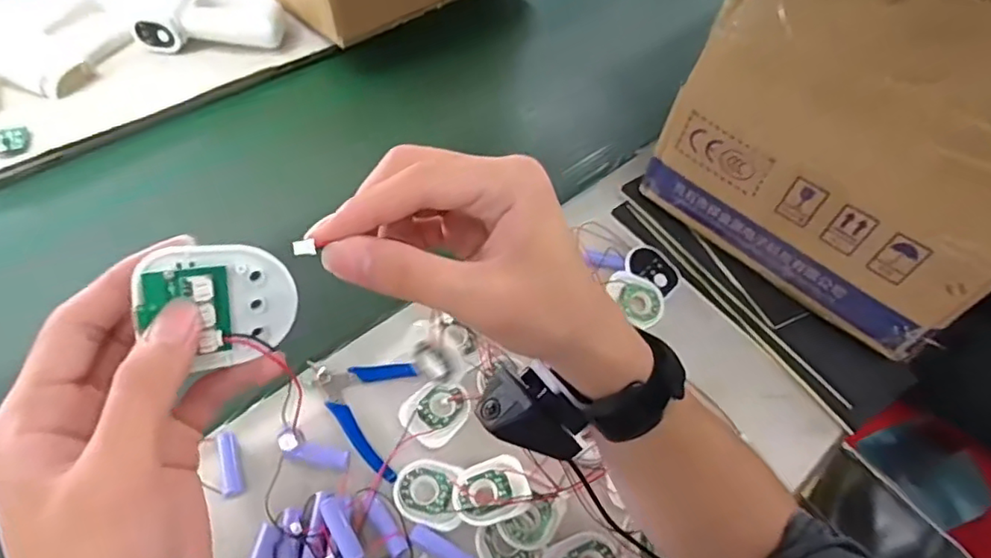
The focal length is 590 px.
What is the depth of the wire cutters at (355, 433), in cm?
48.7
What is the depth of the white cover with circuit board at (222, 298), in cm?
23.0
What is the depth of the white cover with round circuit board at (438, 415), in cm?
49.7
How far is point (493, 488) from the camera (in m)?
0.453
